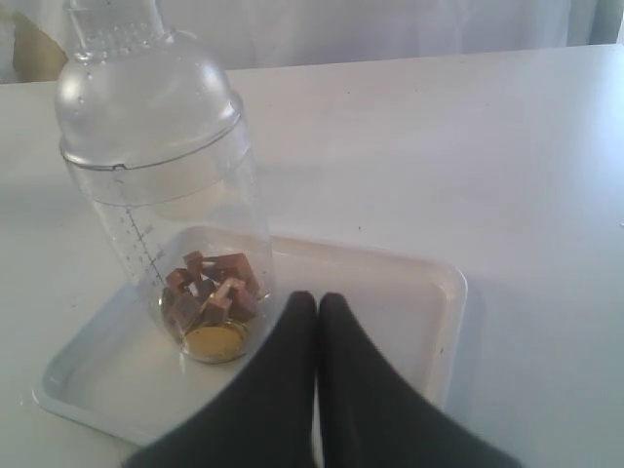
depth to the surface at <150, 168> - 8.2 inches
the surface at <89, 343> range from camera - 12.9 inches
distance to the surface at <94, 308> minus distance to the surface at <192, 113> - 5.9 inches
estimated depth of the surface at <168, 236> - 9.5 inches
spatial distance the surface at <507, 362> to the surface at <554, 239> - 4.8 inches
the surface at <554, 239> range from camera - 14.1 inches
